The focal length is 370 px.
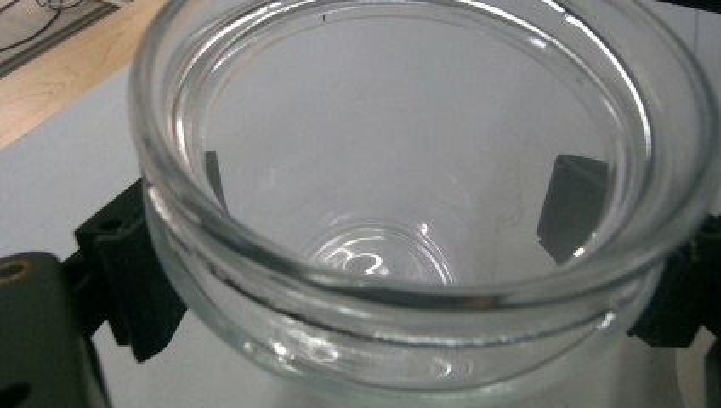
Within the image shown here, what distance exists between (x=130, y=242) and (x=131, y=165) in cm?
18.7

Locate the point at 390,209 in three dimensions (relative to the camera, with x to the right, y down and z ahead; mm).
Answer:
(15, 3, 183)

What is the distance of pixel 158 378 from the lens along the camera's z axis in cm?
16.2

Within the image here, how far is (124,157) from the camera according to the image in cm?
22.8

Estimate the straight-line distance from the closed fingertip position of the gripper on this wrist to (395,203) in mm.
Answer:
76

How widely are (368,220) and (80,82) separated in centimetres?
27.1

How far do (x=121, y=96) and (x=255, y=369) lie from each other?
214 mm

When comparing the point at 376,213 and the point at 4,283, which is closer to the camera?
the point at 4,283

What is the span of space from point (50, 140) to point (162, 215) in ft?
0.760

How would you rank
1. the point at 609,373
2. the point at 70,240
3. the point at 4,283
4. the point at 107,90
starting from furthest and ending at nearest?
the point at 107,90 → the point at 70,240 → the point at 609,373 → the point at 4,283

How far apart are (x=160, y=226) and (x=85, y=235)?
0.043ft

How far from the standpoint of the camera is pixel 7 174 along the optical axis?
21.7cm

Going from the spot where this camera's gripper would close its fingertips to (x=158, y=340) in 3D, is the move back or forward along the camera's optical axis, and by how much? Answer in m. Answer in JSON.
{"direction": "back", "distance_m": 0.032}

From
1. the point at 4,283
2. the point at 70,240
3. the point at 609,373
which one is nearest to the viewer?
the point at 4,283

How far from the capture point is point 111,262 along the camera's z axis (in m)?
0.068

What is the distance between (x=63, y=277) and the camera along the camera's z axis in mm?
65

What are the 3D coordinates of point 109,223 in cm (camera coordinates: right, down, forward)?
(-4.9, 0.4, 7.1)

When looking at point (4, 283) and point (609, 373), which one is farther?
point (609, 373)

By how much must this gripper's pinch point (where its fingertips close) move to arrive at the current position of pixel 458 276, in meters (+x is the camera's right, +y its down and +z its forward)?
(0.041, 0.038, 0.065)

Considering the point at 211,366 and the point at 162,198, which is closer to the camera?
the point at 162,198

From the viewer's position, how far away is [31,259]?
0.068 metres

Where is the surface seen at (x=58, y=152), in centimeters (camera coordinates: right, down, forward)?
(-18.8, -3.3, 22.8)

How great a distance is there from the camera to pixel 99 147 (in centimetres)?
23.2

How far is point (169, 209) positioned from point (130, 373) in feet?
0.445

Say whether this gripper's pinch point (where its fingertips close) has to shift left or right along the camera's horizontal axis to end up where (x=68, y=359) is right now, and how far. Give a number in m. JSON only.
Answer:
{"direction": "left", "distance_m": 0.045}

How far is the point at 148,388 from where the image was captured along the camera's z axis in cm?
16.0

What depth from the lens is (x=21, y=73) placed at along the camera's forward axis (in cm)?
29.2
